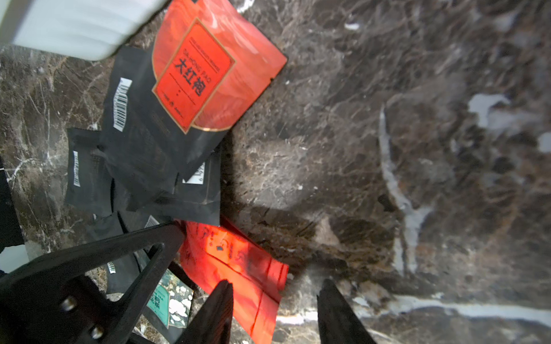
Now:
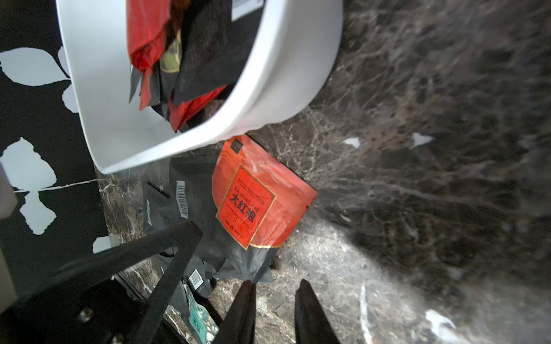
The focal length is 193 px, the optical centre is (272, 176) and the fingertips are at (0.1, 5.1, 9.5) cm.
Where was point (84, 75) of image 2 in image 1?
out of view
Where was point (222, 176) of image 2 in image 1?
[170, 34]
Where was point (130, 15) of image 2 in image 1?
out of view
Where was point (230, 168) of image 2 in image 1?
[181, 23]
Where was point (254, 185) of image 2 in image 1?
[210, 46]
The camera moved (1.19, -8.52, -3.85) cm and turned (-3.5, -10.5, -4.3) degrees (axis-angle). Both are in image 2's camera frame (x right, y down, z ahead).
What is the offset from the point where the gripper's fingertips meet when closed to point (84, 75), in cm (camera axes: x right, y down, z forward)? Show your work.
In image 1: out of view, so can't triangulate
Depth by eye ~ 18.4 cm
Right of the camera ~ -17.9 cm
Down from the camera ~ -9.0 cm
From the fingertips = (right, down, depth) - fingertips = (-17.9, -9.0, 18.4) - (0.1, 5.1, 9.5) = (-18.0, -14.1, 8.9) cm
Between the fingers? no
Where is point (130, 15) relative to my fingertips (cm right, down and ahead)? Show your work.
In image 1: out of view, so can't triangulate
Depth by eye ~ 11.4 cm
Right of the camera ~ -8.4 cm
Down from the camera ~ -8.9 cm
From the fingertips = (right, down, depth) - fingertips = (-8.4, -8.9, 11.4) - (0.1, 5.1, 9.5) = (-8.5, -14.0, 1.9) cm
Between the fingers? no
